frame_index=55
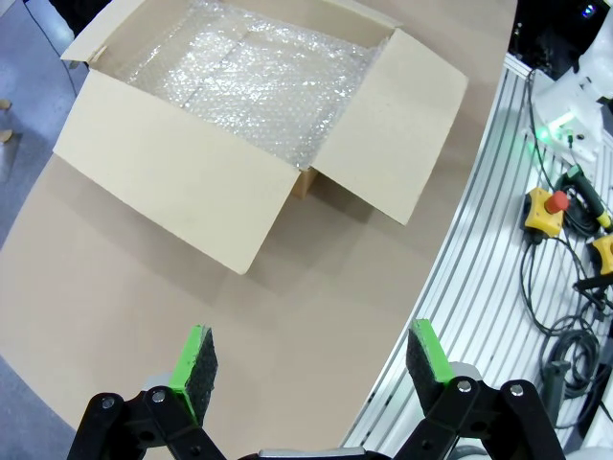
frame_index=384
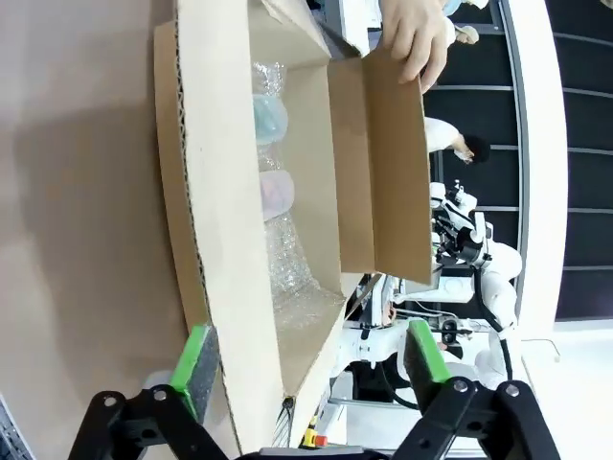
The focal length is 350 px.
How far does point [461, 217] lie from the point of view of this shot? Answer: 2.199 m
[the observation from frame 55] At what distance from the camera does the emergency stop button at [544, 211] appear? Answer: 0.572 m
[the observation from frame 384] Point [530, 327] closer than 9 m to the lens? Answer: Yep
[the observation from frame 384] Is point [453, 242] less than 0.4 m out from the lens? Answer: Nope
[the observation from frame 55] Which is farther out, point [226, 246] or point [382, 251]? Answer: Point [382, 251]
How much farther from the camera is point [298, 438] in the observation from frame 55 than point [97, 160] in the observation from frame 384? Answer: 0.166 m
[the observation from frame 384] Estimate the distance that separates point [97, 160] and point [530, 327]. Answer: 5.727 m
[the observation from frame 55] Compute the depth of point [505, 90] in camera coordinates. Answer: 0.704 m
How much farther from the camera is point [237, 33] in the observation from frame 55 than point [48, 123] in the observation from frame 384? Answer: 0.317 m
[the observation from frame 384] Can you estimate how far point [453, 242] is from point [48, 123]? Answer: 0.952 m
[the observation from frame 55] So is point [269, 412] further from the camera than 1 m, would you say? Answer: Nope
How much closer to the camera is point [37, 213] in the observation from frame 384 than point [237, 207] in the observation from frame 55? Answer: 0.185 m
